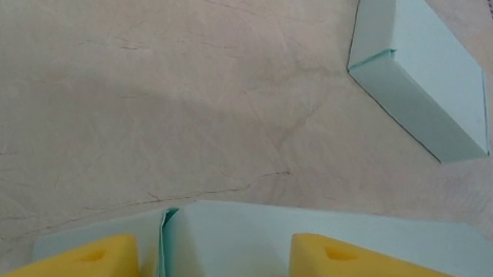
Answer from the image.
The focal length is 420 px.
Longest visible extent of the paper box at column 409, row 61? ~17.3cm
